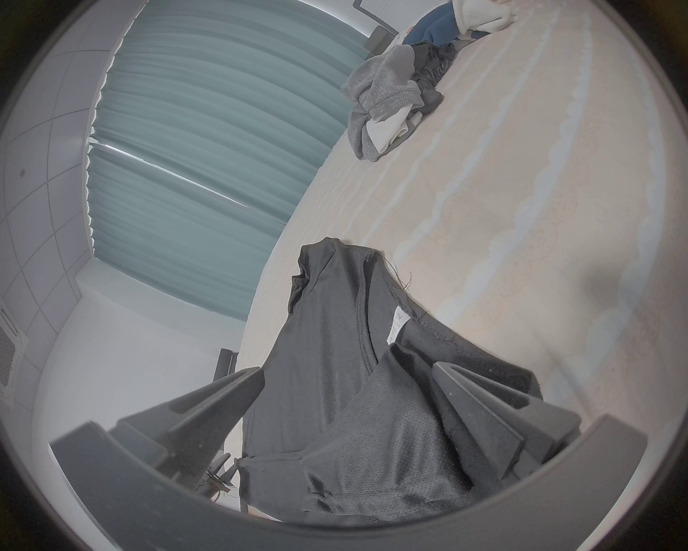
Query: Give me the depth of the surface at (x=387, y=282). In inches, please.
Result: Depth: 7.0 in.
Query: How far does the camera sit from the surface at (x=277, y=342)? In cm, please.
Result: Roughly 38.8 cm.
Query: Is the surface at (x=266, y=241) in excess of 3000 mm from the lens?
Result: no
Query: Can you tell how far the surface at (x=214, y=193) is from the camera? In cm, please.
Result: It's roughly 135.6 cm from the lens.
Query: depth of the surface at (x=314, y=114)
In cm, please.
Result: The depth is 111.3 cm.
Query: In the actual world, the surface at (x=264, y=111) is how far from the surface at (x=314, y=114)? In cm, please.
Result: Roughly 38.5 cm in a straight line.
